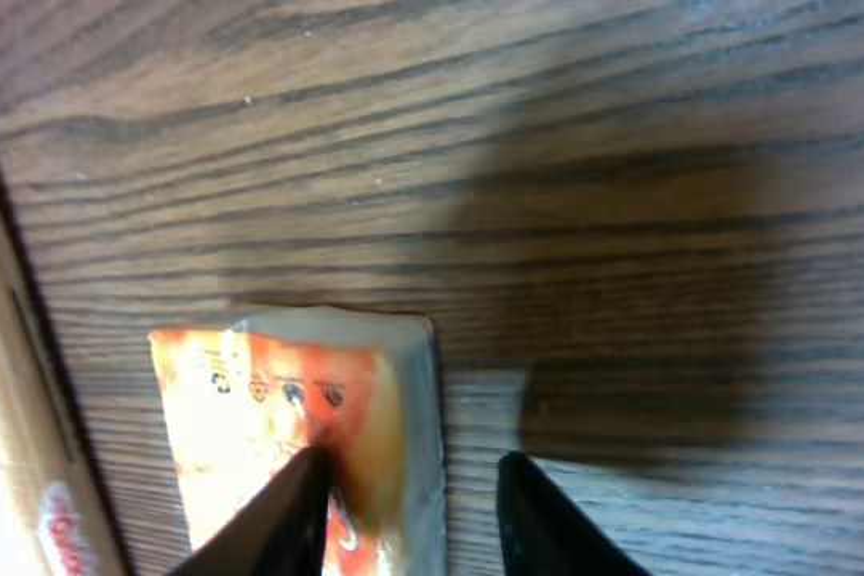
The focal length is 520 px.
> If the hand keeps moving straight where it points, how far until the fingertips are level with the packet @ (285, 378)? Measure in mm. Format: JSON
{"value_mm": 5}
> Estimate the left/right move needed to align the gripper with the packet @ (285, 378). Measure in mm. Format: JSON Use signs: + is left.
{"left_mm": 23}
